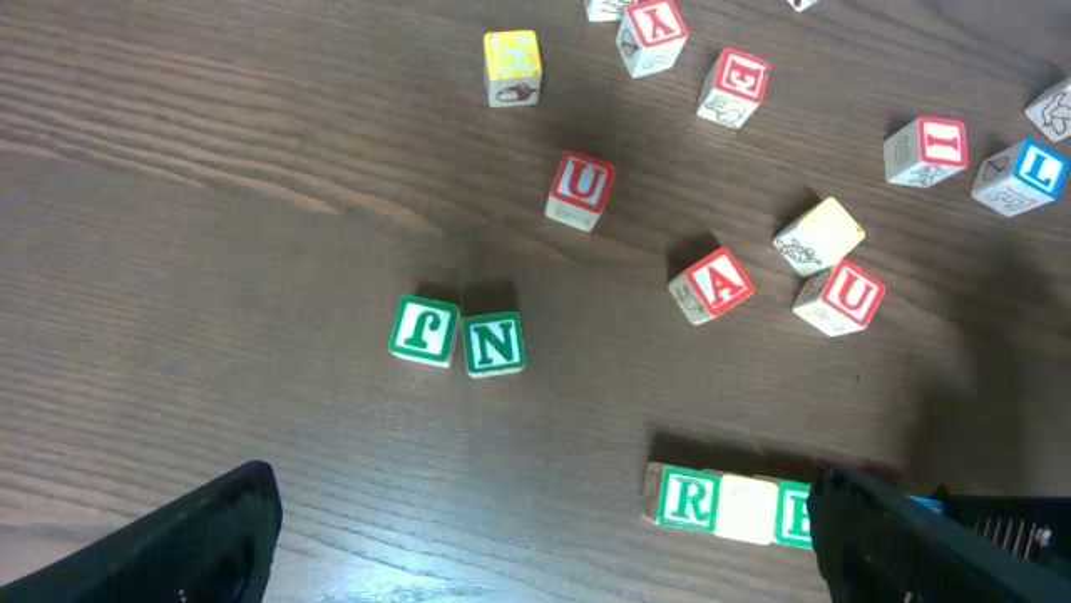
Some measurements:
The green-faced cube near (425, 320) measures 30 millimeters across.
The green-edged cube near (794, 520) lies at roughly 269 millimeters from the camera.
